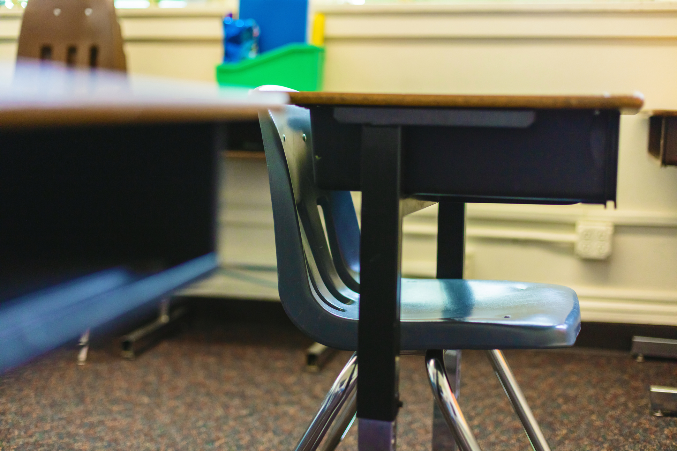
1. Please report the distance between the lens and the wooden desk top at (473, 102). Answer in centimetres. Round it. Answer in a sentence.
The range from the camera to the wooden desk top at (473, 102) is 100cm.
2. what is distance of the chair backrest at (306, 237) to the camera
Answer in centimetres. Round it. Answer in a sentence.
In this image, the depth of the chair backrest at (306, 237) is roughly 124cm.
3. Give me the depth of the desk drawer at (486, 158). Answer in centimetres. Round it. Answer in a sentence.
The range from the camera to the desk drawer at (486, 158) is 105cm.
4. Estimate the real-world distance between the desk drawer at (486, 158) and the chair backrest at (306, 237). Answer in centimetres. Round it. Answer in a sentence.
The straight-line distance between the desk drawer at (486, 158) and the chair backrest at (306, 237) is 32cm.
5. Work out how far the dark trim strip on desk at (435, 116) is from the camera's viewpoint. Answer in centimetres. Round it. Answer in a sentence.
The depth of the dark trim strip on desk at (435, 116) is 103cm.
